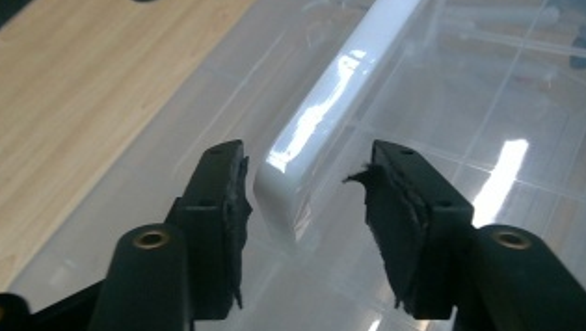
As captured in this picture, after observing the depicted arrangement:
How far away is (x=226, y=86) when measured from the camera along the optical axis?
41.1cm

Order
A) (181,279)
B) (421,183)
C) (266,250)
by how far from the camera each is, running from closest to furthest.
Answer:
(181,279), (421,183), (266,250)

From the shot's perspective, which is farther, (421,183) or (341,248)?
(341,248)

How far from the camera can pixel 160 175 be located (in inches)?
14.47

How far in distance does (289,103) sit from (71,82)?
220mm

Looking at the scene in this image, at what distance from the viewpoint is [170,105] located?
39.8 cm

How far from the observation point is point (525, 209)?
37.4cm

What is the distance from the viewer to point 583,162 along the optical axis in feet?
1.305

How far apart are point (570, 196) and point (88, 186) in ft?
1.462

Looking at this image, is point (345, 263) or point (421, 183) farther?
point (345, 263)

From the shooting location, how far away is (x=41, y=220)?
34.3cm

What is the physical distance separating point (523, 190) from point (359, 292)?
183mm

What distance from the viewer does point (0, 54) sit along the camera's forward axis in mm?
405

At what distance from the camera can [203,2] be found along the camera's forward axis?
0.451m

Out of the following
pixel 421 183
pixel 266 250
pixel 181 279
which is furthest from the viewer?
pixel 266 250

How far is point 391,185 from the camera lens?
9.6 cm

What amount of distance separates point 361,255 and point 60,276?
257 mm

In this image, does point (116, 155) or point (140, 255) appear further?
point (116, 155)

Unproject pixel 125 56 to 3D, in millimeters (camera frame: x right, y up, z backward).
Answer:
(-174, 113, -415)

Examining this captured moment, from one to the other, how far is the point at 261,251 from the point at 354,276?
8.3 cm

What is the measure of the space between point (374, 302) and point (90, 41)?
38.4 cm

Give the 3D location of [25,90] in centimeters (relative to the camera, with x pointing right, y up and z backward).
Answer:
(-26.7, 7.5, -39.1)

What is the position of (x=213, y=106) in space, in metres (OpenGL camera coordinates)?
(-0.080, 0.058, -0.401)
